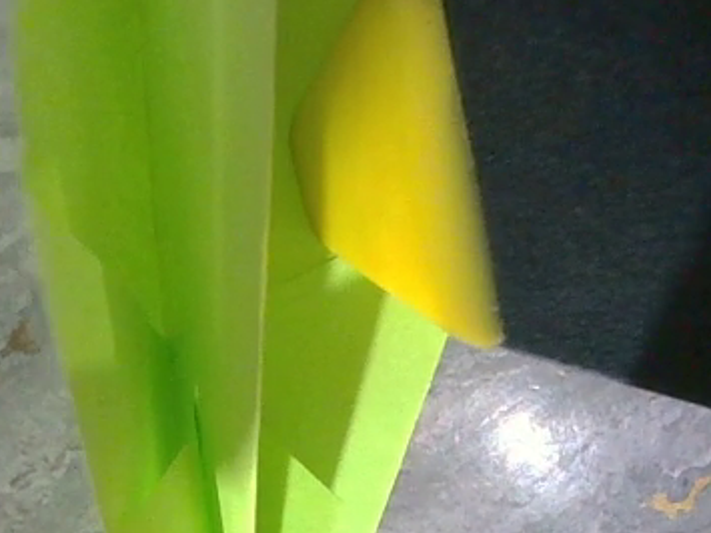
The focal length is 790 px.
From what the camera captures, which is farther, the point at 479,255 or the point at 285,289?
the point at 285,289

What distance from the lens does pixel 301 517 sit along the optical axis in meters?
0.095

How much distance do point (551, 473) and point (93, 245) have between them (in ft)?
0.312

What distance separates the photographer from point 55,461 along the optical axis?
110 millimetres

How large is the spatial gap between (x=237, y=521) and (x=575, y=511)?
3.24 inches

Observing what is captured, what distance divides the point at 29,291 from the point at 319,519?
0.169 ft

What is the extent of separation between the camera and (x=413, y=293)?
0.239 feet

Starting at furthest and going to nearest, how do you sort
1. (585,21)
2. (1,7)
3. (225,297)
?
(1,7)
(225,297)
(585,21)

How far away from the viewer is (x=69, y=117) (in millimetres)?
92

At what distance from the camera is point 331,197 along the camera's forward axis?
0.085 metres

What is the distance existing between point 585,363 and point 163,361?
54mm

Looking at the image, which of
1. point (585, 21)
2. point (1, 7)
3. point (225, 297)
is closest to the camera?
point (585, 21)

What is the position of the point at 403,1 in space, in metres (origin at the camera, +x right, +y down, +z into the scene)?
(0.004, -0.021, 0.065)

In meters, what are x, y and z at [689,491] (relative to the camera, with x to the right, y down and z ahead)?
(0.067, 0.045, 0.159)

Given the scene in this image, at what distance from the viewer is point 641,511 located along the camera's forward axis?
155 millimetres

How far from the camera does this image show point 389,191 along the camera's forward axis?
73 millimetres

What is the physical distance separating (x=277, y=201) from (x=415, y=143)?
2.8 centimetres

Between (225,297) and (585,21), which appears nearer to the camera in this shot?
(585,21)

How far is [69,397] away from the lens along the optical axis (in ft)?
0.360

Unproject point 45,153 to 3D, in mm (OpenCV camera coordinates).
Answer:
(-40, -14, 99)

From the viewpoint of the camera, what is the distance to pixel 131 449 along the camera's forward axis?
0.325ft

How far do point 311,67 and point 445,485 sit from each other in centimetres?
7.9

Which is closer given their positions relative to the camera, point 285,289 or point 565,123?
point 565,123
